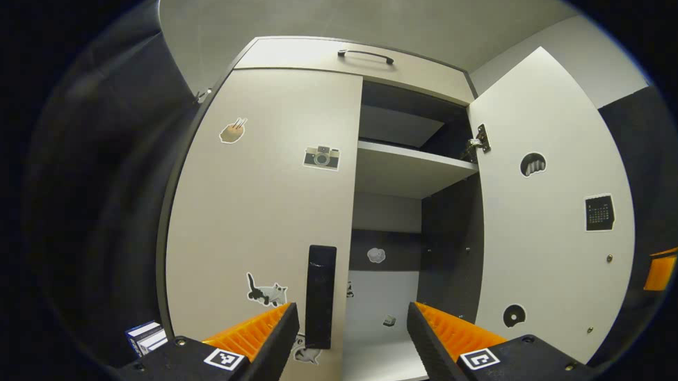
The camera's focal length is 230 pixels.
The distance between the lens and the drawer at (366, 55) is 39 cm.
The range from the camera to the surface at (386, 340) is 44 cm.
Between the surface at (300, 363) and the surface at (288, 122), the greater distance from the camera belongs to the surface at (288, 122).
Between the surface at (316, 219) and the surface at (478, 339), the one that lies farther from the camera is the surface at (316, 219).
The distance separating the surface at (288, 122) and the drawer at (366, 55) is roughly 26 cm.
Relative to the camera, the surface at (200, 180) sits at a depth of 27 cm.
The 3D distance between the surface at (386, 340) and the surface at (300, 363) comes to 34 cm.
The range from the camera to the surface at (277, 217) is 27 cm.
